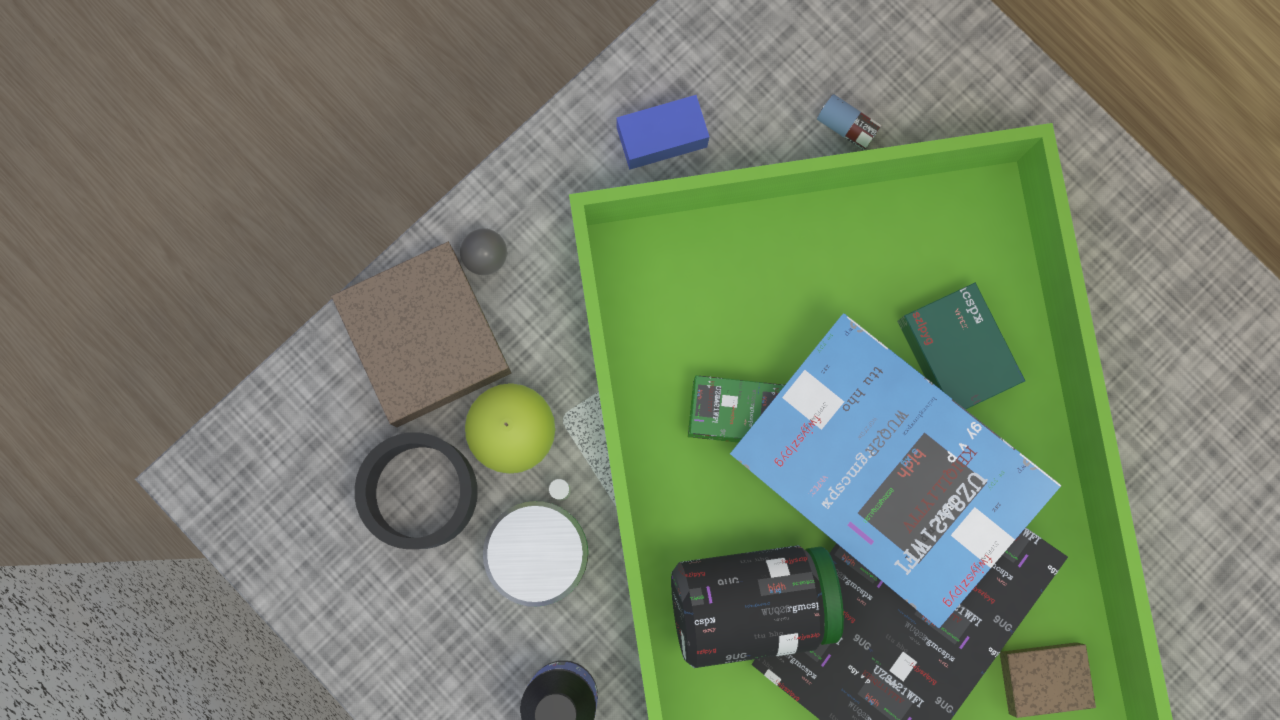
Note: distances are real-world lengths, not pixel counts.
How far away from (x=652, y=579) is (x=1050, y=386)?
37.6 centimetres

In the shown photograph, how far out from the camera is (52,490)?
1.837m

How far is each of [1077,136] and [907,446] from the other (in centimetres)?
34.1

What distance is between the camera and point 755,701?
1.110 meters

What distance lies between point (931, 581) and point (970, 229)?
0.314m

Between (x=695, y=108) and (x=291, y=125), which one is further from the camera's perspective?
(x=291, y=125)

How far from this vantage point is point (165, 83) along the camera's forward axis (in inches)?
75.38

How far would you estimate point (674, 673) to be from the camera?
1.112 m

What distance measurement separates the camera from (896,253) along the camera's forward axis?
116.1 cm

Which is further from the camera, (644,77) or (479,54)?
(479,54)

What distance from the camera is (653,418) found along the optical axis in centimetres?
114.0

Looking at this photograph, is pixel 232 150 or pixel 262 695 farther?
pixel 232 150

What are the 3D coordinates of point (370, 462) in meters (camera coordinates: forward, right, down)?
(1.087, -0.217, 0.083)

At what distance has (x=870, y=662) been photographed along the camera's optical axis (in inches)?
42.03

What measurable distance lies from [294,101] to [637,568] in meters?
1.123

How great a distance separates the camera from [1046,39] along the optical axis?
52.84 inches

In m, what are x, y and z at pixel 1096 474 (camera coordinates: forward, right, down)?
(1.096, 0.371, 0.093)
